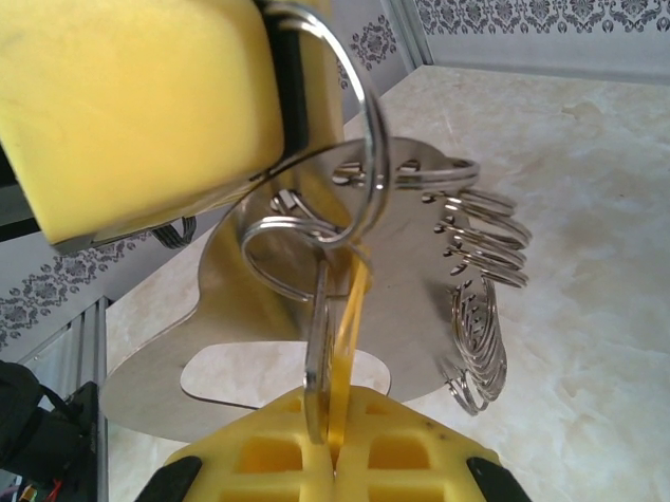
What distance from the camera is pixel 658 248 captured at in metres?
0.315

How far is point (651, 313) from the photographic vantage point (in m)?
0.286

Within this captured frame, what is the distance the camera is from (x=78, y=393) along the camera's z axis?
1.751 ft

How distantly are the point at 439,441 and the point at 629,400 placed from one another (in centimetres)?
26.0

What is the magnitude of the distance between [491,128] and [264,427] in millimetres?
533

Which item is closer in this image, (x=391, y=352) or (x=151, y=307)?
(x=391, y=352)

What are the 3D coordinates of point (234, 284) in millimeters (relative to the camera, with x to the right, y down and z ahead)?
(-25, 9, 104)

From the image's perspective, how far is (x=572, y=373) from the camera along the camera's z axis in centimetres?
28.3

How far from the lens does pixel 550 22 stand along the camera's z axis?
0.539 m

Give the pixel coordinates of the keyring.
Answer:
(360, 124)

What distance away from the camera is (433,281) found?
4.65 inches

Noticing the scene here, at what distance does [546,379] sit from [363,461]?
274mm

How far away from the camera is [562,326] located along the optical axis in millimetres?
310

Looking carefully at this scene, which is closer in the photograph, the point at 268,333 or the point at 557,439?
the point at 268,333

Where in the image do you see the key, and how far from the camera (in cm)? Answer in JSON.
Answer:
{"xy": [316, 361], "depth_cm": 7.2}

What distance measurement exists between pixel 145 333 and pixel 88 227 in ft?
1.921

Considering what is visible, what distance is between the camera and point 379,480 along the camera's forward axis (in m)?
0.058

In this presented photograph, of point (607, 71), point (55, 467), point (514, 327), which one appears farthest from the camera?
point (607, 71)

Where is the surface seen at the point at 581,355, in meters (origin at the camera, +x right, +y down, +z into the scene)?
(0.173, 0.073, 0.288)
